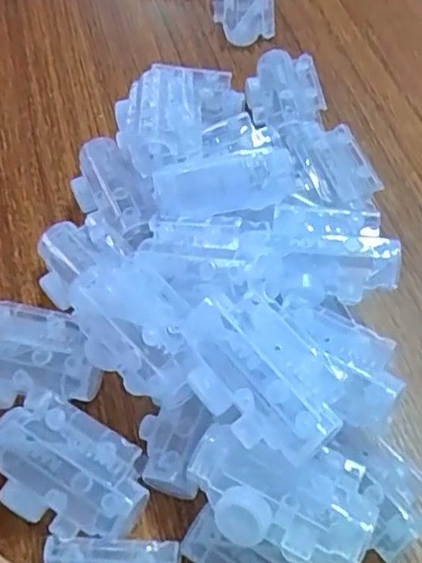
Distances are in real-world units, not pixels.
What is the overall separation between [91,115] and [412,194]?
0.677ft

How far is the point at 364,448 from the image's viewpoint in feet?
0.840

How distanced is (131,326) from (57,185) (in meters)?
0.142

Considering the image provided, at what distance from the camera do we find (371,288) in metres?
0.278

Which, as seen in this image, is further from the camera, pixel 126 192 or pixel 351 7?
pixel 351 7

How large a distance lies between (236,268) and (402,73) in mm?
248

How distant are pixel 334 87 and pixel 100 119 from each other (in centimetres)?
15.7

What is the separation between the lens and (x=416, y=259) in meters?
0.338

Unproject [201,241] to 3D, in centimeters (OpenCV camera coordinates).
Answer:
(-0.4, -1.8, 26.9)

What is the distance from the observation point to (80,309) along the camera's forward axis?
0.910 ft

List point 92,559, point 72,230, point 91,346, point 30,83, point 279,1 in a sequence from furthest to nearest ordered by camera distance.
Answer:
1. point 279,1
2. point 30,83
3. point 72,230
4. point 91,346
5. point 92,559

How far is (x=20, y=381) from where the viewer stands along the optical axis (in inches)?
11.10

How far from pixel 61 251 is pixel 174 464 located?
0.127 meters

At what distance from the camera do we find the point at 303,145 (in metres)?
0.352

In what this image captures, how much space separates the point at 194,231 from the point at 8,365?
0.105 metres

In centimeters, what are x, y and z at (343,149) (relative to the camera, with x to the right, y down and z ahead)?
(7.7, -7.6, 34.5)

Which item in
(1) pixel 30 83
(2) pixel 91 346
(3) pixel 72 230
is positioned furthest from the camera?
(1) pixel 30 83

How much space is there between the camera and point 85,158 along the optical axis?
0.346m

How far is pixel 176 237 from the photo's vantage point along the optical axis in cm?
27.7

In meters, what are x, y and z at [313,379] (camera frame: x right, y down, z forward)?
(0.038, 0.036, 0.225)

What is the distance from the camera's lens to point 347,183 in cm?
33.2

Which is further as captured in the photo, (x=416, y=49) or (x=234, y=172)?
(x=416, y=49)

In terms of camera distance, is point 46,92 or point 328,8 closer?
point 46,92
